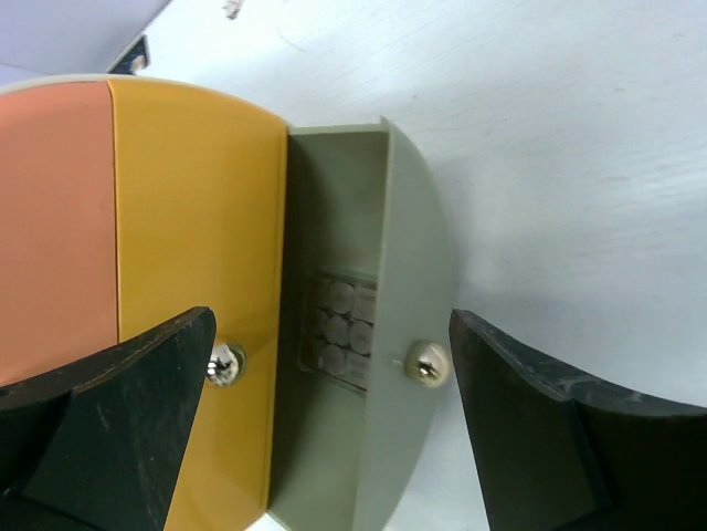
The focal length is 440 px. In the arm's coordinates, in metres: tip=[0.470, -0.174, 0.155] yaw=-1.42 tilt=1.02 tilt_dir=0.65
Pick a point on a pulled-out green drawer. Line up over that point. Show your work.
Pulled-out green drawer: at (414, 254)
Spot straight below the gripper: (413, 303)
Offset right in the picture ≈ 0.000 m
Offset up in the picture ≈ 0.021 m
Picture right, in the arm's axes = (cos(yaw), sin(yaw)) = (cos(-1.42), sin(-1.42)) = (0.150, -0.989)
Picture up, in the arm's axes = (-sin(yaw), cos(yaw)) = (0.989, 0.150)
Move = offset right × picture right + offset up × picture up = 0.000 × (0.150, -0.989) + 0.021 × (0.989, 0.150) = (0.021, 0.003) m
Target = tip + move = (0.470, -0.174) + (0.021, 0.003) = (0.491, -0.171) m
Distance to move = √(0.021² + 0.003²) = 0.021 m
Lined up already (within 0.02 m)? 0.021 ≥ 0.02, so no
